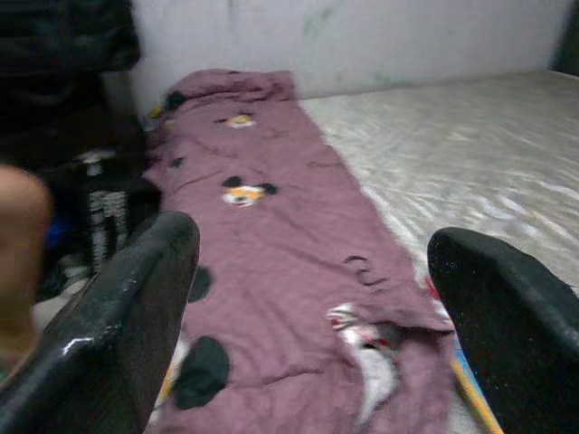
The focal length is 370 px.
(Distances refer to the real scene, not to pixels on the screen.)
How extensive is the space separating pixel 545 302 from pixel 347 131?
3.716ft

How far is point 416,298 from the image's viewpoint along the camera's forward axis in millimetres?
411

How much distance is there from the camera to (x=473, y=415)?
0.404m

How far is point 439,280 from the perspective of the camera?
9.8cm

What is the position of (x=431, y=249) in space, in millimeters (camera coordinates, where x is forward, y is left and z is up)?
(102, -39, -9)

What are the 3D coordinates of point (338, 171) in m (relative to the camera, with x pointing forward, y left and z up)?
(0.876, -0.112, 0.109)

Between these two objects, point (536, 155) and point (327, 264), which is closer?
point (327, 264)

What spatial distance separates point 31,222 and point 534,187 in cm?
102.2

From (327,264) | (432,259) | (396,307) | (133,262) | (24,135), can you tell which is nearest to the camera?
(133,262)

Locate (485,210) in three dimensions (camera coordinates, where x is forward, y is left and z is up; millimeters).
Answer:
(753, -398, 15)

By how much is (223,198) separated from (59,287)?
0.690m

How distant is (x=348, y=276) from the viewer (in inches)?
22.26

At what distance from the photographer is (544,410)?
0.060 metres

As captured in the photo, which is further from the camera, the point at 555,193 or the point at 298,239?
the point at 555,193

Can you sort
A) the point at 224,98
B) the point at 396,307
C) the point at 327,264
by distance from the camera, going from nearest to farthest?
the point at 396,307
the point at 327,264
the point at 224,98

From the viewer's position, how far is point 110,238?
3.431ft

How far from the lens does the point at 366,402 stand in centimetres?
37.7

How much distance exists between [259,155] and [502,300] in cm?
91.7

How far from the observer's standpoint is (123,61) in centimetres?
92.7

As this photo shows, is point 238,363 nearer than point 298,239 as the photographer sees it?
Yes

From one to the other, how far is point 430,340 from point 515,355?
0.363 metres

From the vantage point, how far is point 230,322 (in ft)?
1.656

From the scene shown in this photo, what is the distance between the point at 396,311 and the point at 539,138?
0.933m
